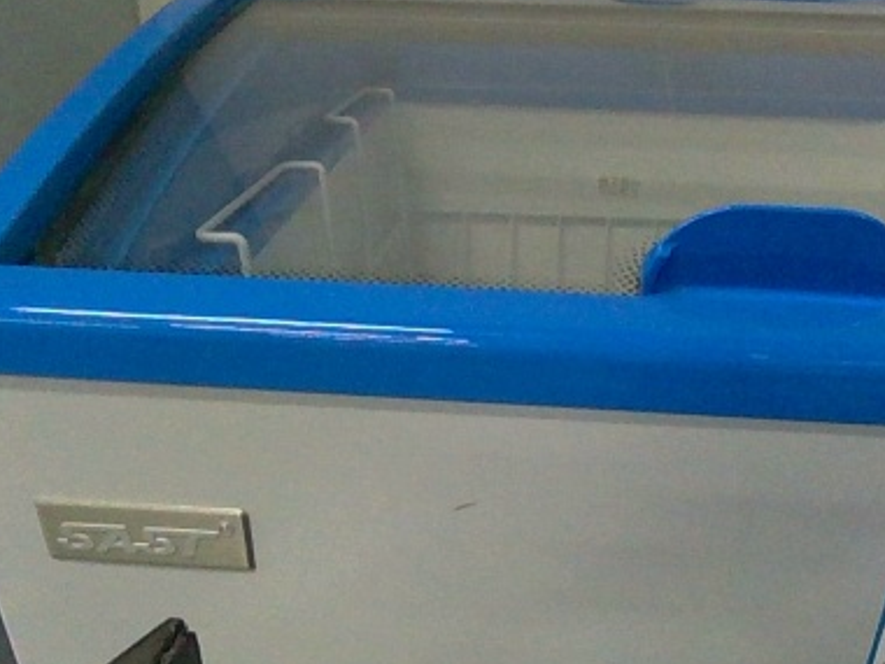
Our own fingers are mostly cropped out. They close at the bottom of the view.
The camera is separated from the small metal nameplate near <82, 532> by 295 mm.
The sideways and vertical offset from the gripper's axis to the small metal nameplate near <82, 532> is 136 mm to the left and 97 mm down.
